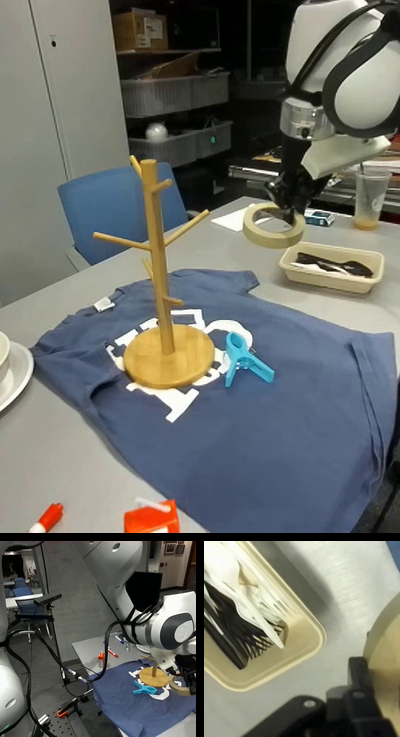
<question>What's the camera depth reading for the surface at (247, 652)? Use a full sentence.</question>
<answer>The distance between the lens and the surface at (247, 652) is 41.7 centimeters.</answer>
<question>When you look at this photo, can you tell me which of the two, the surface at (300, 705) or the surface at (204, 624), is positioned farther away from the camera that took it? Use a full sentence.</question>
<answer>Between the surface at (300, 705) and the surface at (204, 624), the greater distance from the camera belongs to the surface at (204, 624).</answer>
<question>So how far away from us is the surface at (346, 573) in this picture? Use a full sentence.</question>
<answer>Looking through the camera, the surface at (346, 573) is about 35.6 centimeters away.</answer>
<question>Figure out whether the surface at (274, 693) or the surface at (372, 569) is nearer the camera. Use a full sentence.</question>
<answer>Between the surface at (372, 569) and the surface at (274, 693), the lens is nearest to the surface at (372, 569).</answer>
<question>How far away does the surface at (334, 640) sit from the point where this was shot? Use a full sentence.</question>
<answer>From the viewpoint of this photo, the surface at (334, 640) is 41.1 centimeters away.</answer>
